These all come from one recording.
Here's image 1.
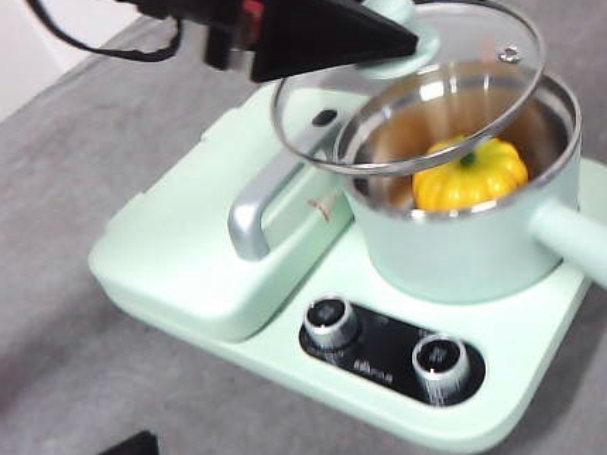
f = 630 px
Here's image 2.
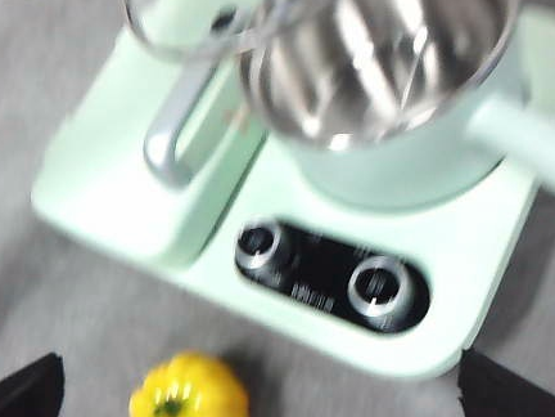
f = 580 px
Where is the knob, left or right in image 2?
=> right
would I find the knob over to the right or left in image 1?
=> right
